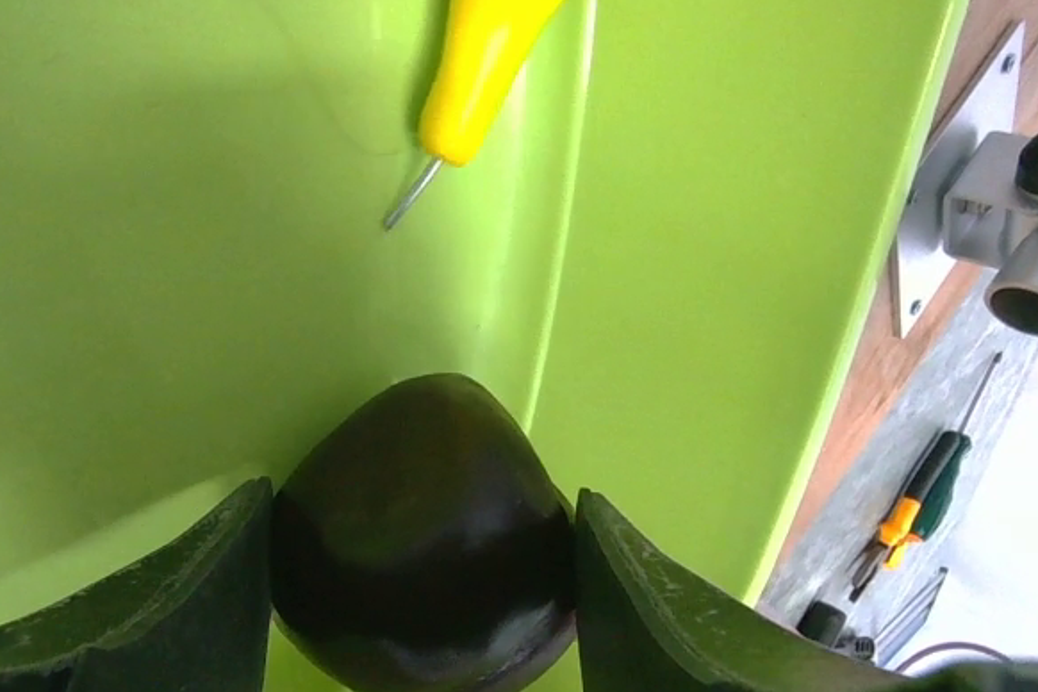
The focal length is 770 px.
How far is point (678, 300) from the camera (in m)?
0.163
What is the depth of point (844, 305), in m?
0.143
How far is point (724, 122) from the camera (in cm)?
14.6
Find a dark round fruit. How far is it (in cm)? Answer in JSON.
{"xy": [427, 580], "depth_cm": 12.5}
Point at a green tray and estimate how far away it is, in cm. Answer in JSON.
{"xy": [70, 250], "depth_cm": 12.0}
